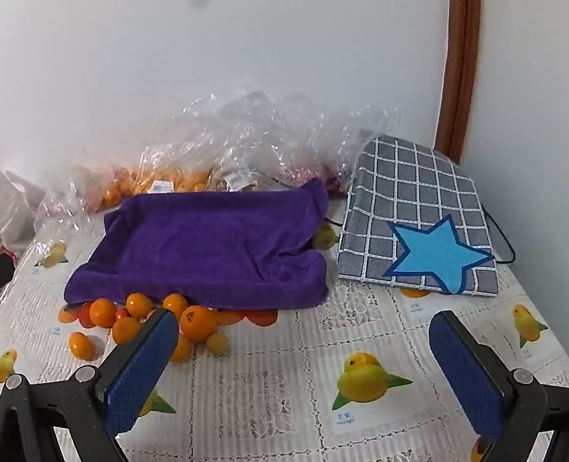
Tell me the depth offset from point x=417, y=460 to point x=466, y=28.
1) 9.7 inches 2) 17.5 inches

1

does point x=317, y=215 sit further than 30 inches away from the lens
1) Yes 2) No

2

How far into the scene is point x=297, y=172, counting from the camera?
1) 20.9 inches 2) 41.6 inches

1

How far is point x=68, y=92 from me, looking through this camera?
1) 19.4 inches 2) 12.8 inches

1

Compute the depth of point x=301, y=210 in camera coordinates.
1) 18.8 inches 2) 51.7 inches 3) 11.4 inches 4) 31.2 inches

1

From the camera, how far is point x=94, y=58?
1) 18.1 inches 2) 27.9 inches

1

